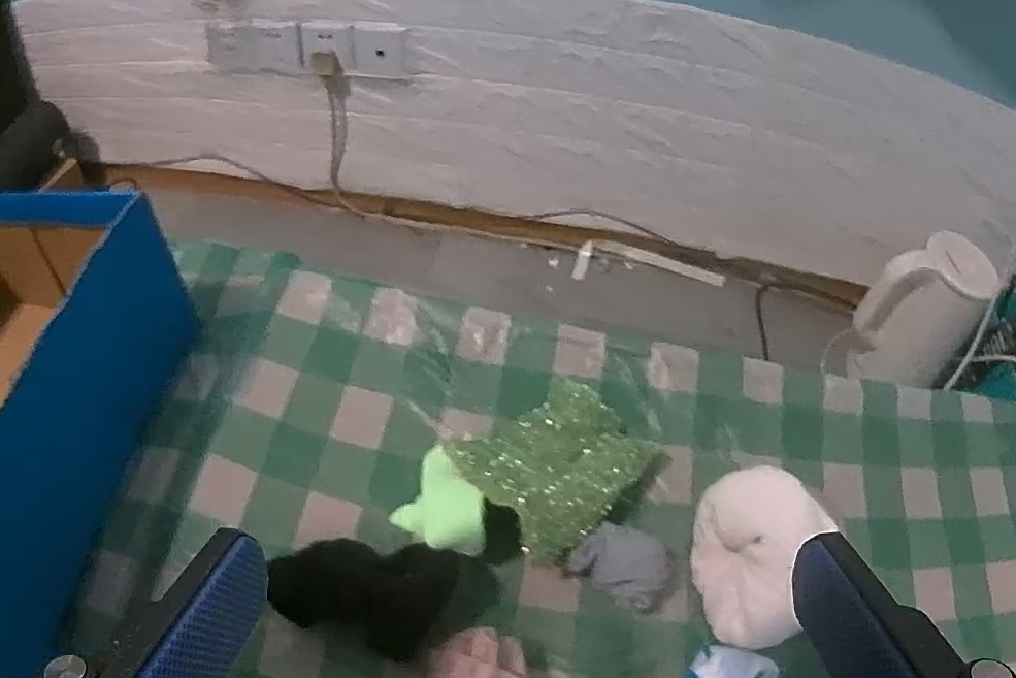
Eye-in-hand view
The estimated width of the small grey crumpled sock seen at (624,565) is 3.6 centimetres.
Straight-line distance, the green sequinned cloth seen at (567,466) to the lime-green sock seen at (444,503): 7.0 centimetres.
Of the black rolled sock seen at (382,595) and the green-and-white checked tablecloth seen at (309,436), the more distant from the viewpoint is the green-and-white checked tablecloth.
